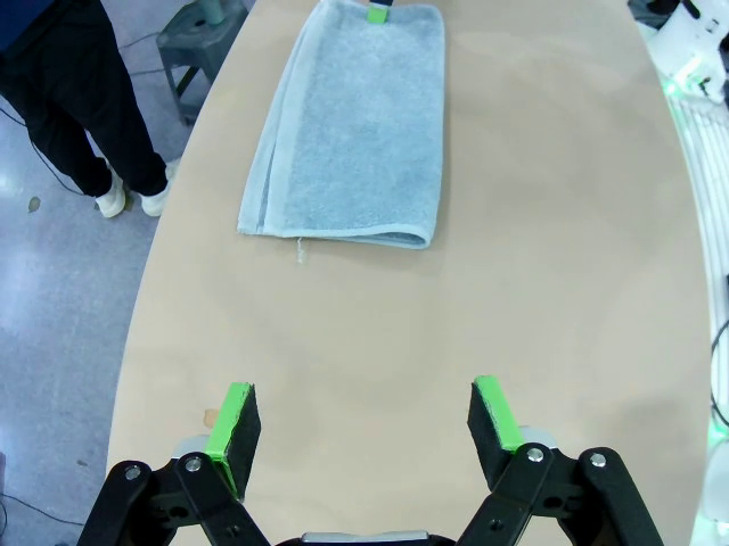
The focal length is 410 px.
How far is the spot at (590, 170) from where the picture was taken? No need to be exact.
The depth of the spot at (590, 170) is 39 centimetres.
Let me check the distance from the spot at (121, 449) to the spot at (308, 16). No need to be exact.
Straight-line distance, the spot at (121, 449) to the spot at (308, 16): 55 centimetres.
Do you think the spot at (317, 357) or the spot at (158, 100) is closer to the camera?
Of the spot at (317, 357) and the spot at (158, 100), the camera is closer to the spot at (317, 357).
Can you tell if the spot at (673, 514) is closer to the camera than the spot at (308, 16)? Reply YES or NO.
YES
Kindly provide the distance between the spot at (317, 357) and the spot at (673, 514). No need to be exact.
The direct distance between the spot at (317, 357) and the spot at (673, 514) works out to 40 centimetres.
